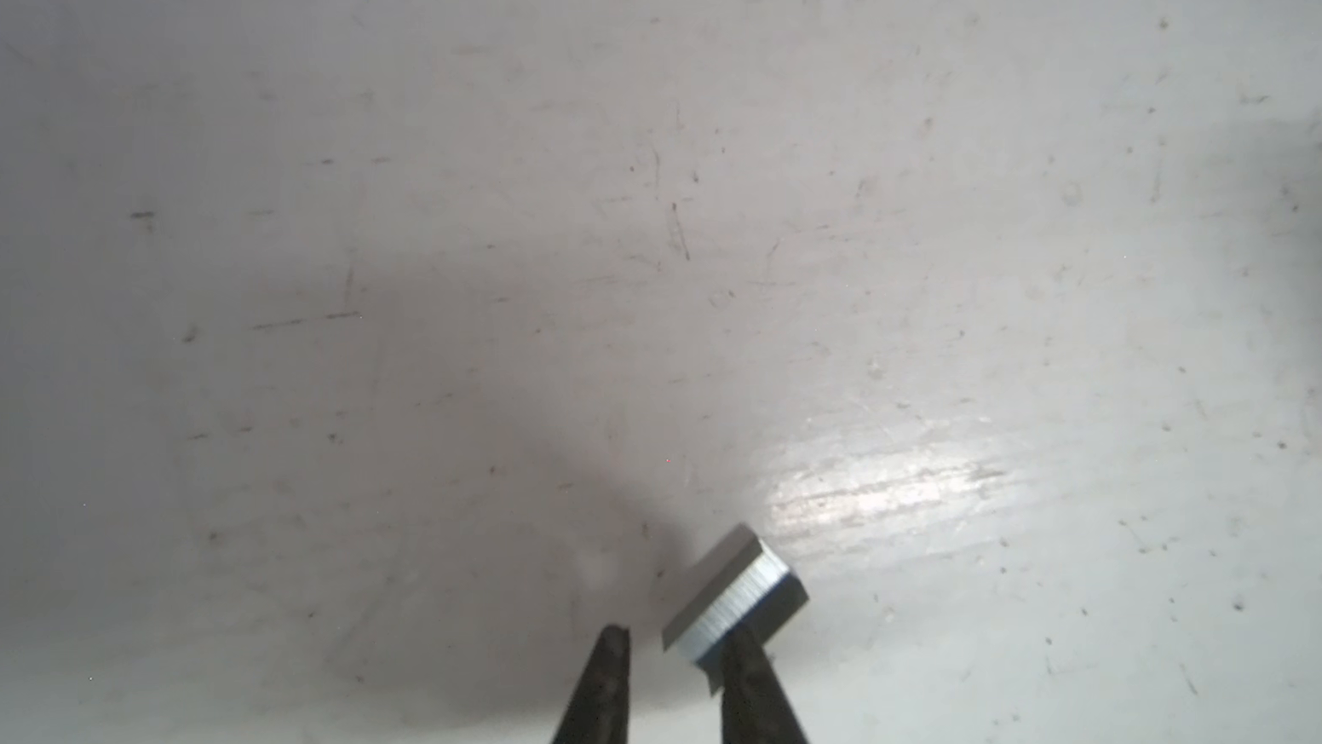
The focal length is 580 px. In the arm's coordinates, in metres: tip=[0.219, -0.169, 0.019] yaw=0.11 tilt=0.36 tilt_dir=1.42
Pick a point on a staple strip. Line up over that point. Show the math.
Staple strip: at (733, 590)
Going straight down, the gripper lands at: (661, 608)
Error right in the image ≈ 0.013 m
Error up in the image ≈ 0.004 m
Image right, in the arm's axes = (cos(yaw), sin(yaw)) = (cos(0.11), sin(0.11)) = (0.994, 0.110)
Image up, in the arm's axes = (-sin(yaw), cos(yaw)) = (-0.110, 0.994)
Move = error right * image right + error up * image up = 0.013 * (0.994, 0.110) + 0.004 * (-0.110, 0.994) = (0.012, 0.005) m
New position = tip + move = (0.219, -0.169) + (0.012, 0.005) = (0.231, -0.164) m
Length of the move = sqrt(0.012^2 + 0.005^2) = 0.013 m
Already lined up (within 0.02 m)? 0.013 < 0.02, so yes
